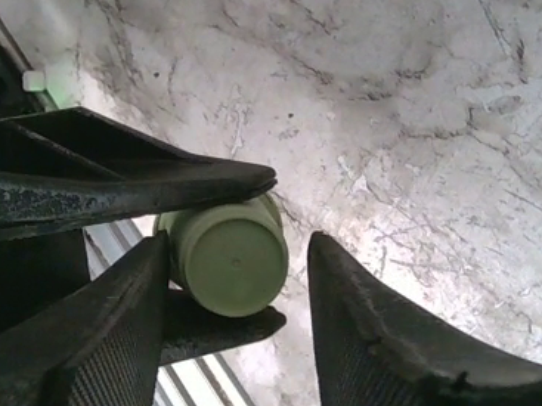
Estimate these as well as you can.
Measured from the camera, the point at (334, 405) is 95 millimeters away.
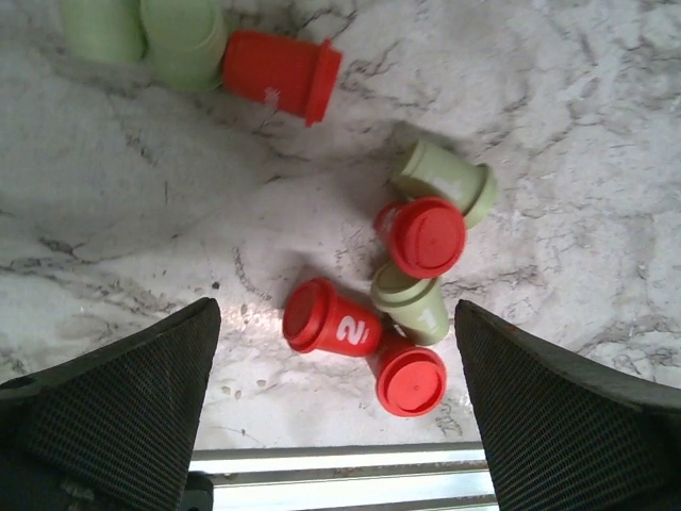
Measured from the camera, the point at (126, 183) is 180 millimeters away.
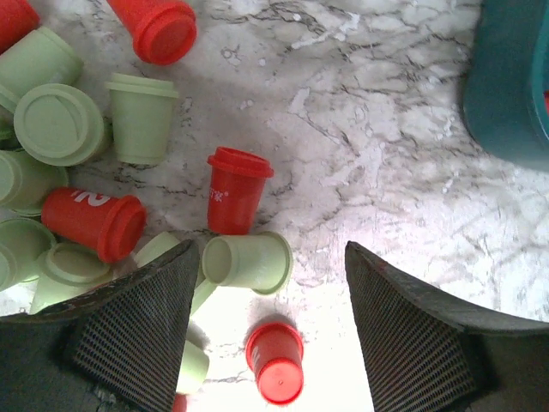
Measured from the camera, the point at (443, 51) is 215 millimeters away.
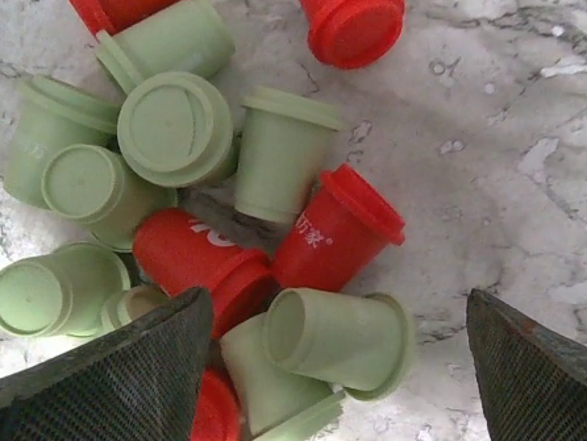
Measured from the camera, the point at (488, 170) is 188 millimeters away.
